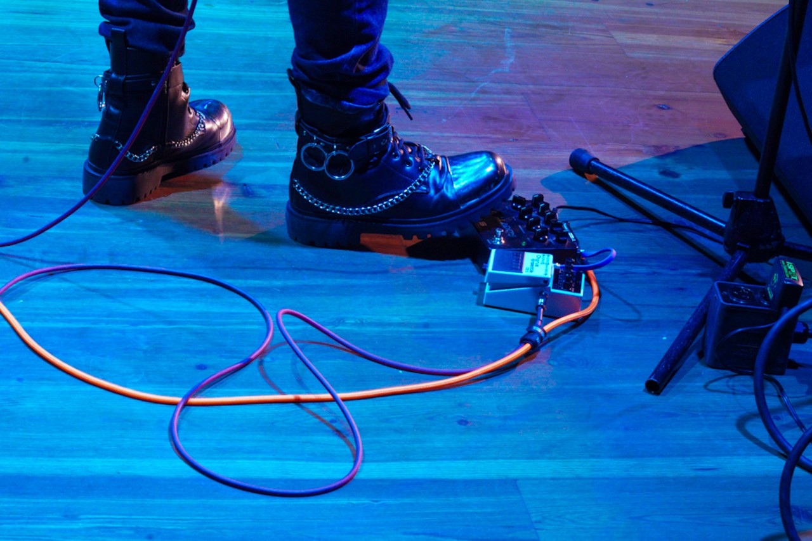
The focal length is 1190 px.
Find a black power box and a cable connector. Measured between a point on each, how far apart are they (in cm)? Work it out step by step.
Black power box: pixel (750, 320), depth ≈ 137.2 cm
Cable connector: pixel (536, 327), depth ≈ 139.4 cm
Difference across the image ≈ 24.5 cm
Depth difference = 139.4 − 137.2 = 2.2 cm
Distance = √(difference across the image² + depth difference²) = √(24.5² + 2.2²) = 24.6 cm
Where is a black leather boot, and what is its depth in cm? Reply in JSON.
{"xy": [382, 180], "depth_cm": 155.4}
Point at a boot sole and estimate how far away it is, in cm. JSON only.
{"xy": [402, 229], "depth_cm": 157.7}
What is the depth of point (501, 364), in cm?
136.1
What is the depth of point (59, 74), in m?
2.017
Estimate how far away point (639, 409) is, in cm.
133.4
